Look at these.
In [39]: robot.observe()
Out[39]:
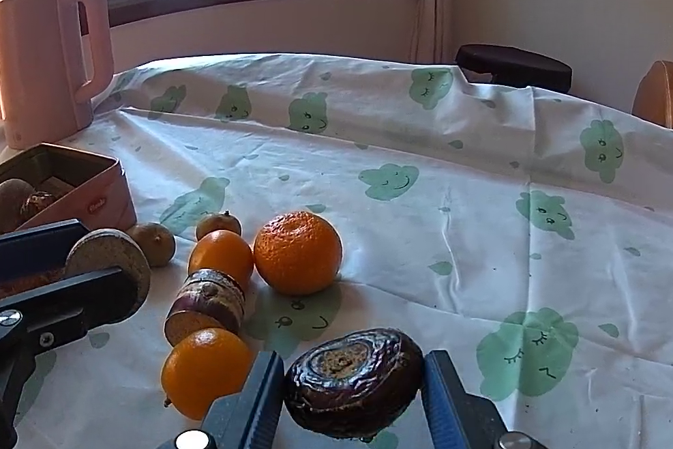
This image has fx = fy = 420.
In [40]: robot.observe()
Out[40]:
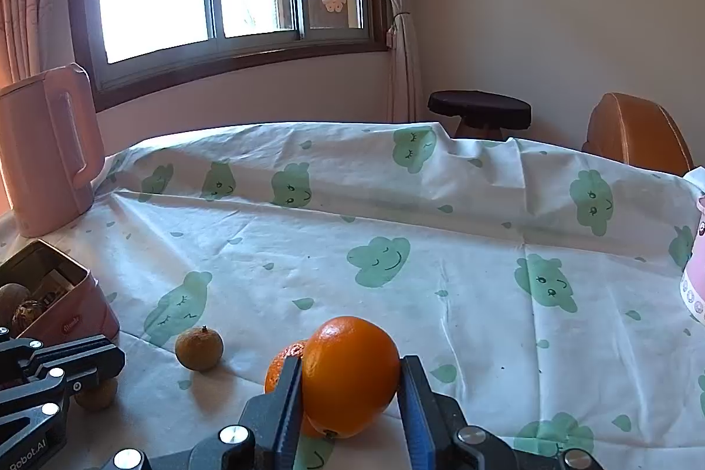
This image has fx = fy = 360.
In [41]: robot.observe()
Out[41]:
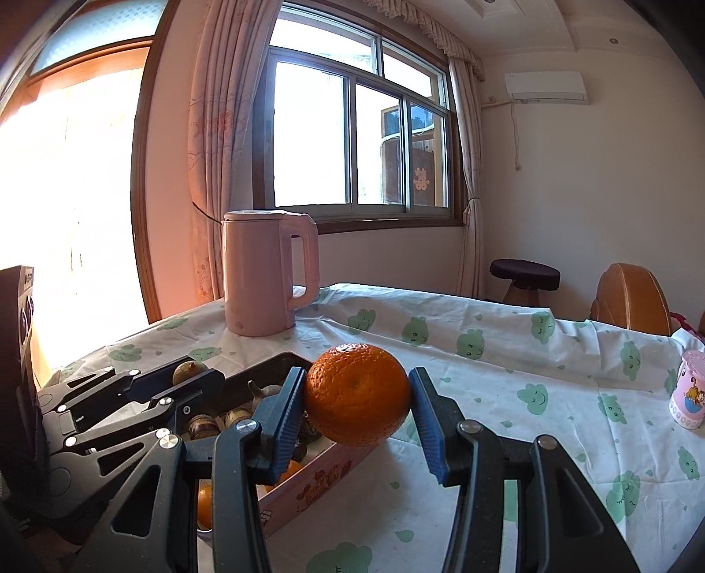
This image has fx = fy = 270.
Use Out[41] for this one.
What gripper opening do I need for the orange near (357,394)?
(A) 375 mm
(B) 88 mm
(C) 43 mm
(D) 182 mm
(C) 43 mm
